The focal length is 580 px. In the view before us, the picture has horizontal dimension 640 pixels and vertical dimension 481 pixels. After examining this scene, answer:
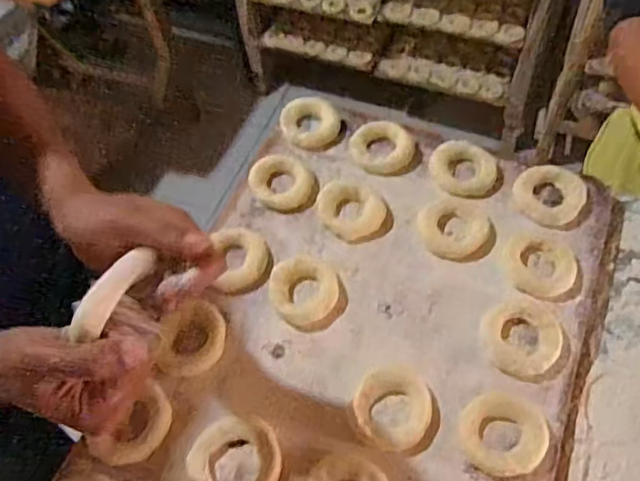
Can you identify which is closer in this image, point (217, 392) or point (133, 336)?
point (133, 336)

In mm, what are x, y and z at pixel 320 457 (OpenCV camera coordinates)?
(1, 196, 520)

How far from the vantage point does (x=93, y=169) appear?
1.836 metres

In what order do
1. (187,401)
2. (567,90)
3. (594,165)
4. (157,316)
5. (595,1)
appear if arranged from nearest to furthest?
1. (157,316)
2. (187,401)
3. (594,165)
4. (595,1)
5. (567,90)

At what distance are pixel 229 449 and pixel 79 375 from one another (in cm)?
22.6

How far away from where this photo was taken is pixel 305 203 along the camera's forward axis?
2.249 ft

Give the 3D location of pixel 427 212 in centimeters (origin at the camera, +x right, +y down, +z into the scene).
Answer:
(12.3, -3.2, 66.5)

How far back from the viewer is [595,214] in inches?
25.58

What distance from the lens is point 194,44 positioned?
80.11 inches

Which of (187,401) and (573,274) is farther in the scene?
(573,274)

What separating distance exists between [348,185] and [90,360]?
0.401 m

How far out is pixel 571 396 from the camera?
56.6 centimetres

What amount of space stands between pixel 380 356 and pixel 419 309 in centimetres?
6.8

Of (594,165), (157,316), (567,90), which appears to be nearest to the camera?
(157,316)

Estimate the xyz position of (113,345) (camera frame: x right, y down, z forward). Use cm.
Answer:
(-12.4, 6.3, 35.2)

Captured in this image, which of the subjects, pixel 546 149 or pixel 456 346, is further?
pixel 546 149

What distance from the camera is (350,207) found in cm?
67.4

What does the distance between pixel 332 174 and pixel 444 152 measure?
13.6 cm

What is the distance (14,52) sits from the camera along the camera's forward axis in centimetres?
136.5

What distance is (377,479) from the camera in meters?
0.507

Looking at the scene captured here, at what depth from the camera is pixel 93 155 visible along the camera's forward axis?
1810 mm

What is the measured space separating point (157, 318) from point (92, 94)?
1604mm

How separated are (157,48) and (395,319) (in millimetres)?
1646
